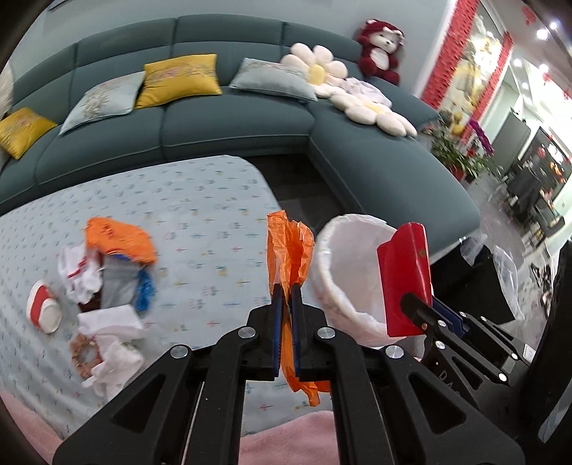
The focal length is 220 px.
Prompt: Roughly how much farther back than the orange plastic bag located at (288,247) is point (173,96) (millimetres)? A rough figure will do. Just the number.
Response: 660

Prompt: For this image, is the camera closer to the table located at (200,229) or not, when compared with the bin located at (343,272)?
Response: Yes.

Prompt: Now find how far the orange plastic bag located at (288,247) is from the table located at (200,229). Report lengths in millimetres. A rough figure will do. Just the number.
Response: 292

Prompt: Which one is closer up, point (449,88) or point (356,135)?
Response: point (356,135)

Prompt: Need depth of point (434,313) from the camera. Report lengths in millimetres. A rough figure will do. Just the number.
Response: 126

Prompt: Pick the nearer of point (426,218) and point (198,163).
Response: point (198,163)

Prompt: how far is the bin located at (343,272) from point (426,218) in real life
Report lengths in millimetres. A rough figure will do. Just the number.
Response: 370

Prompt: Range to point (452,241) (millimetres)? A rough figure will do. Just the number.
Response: 704

